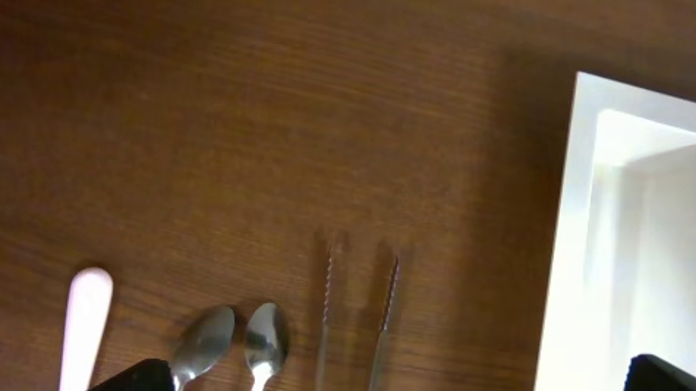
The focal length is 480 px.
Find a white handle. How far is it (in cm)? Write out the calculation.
Pixel: (90, 287)
Endpoints: (64, 334), (101, 340)
Apparent span = sqrt((101 - 64)^2 + (340 - 334)^2) = 37 px
Actual span: about 2.0 cm
Depth = focal length * actual span / apparent span = 480 * 2.0 / 37 = 25.9 cm
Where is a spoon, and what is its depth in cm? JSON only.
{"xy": [201, 350], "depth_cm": 26.5}
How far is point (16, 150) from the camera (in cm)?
28.7
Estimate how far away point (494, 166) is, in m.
0.321
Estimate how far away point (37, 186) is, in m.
0.284
